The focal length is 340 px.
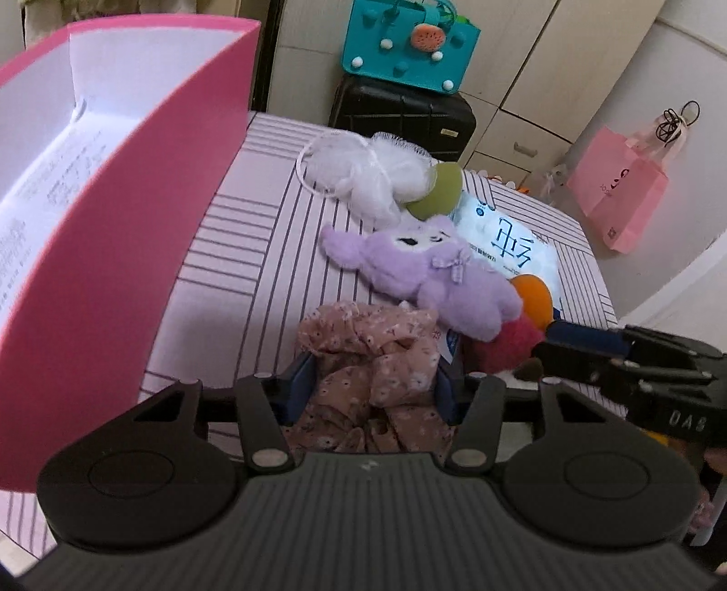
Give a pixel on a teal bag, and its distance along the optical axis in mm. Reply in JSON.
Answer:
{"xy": [409, 41], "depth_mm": 623}

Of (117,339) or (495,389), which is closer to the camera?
(495,389)

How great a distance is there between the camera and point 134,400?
0.444 feet

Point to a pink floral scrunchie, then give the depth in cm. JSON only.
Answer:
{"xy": [373, 358], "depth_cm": 14.0}

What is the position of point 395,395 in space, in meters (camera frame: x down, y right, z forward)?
(0.045, 0.011, 0.126)

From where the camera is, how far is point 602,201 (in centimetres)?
77.8

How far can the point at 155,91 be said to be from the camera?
217mm

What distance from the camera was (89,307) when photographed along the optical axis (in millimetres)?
88

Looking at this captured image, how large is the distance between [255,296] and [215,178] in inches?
3.68

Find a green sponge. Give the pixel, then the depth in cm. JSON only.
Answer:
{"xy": [435, 188], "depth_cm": 25.0}

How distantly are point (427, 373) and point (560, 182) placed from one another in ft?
3.860

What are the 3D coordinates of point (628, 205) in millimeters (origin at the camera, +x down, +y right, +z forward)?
(-195, 684, 676)

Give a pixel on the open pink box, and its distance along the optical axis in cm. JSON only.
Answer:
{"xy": [136, 218], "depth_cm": 11.3}

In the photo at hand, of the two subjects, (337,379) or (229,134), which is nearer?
(337,379)

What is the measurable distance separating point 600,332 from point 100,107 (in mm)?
455

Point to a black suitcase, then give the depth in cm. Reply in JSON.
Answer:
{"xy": [400, 118], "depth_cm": 75.0}

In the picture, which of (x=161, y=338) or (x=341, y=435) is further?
(x=161, y=338)

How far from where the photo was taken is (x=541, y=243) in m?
0.284

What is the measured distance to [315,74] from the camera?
0.852 m

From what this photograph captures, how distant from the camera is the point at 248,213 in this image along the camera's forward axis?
0.227 meters

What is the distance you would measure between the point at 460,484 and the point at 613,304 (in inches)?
38.63

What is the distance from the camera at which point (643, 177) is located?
24.78 inches

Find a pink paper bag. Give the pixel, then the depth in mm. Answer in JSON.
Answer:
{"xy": [618, 191], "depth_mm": 720}
